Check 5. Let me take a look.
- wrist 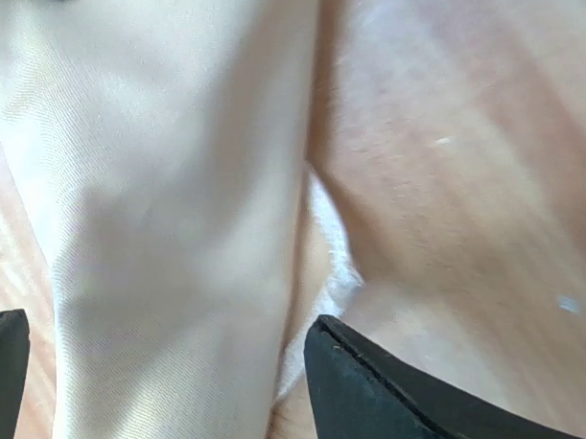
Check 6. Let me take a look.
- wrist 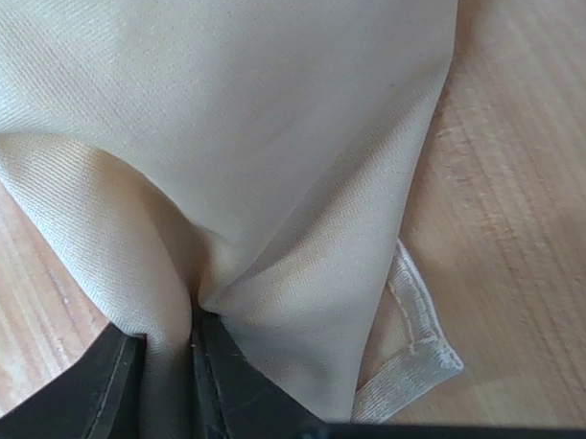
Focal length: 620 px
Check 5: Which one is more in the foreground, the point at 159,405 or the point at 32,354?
the point at 159,405
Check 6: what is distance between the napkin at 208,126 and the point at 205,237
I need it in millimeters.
It comes to 27 mm.
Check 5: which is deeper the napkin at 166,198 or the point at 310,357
The napkin at 166,198 sits farther back.
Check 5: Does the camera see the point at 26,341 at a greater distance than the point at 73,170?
No
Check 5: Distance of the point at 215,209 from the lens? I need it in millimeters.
Roughly 173 mm.
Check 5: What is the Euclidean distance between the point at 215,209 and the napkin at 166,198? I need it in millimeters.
I get 14 mm.
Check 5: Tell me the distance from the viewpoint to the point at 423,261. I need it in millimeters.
About 167 mm from the camera.
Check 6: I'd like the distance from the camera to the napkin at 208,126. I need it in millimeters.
I'd estimate 98 mm.
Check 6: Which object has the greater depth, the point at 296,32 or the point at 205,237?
The point at 205,237 lies farther out.
